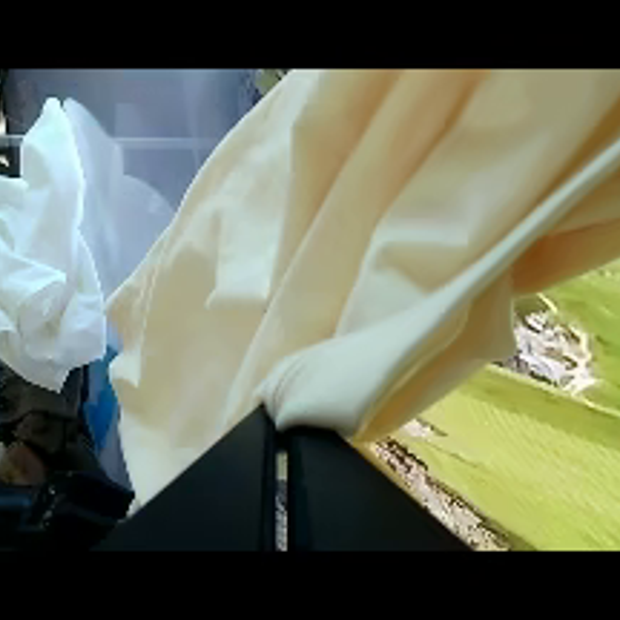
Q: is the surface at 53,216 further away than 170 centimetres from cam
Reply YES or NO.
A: NO.
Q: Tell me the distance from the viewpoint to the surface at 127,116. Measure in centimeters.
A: Looks like 64.9 centimetres.
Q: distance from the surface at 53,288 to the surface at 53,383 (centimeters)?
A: I'd say 10.8 centimetres.
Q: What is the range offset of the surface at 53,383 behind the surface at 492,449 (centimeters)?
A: The surface at 53,383 is 39.5 centimetres farther back.
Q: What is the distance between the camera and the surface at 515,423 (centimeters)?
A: The depth is 28.5 centimetres.
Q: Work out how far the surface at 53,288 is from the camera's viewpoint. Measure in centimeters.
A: Looks like 65.6 centimetres.
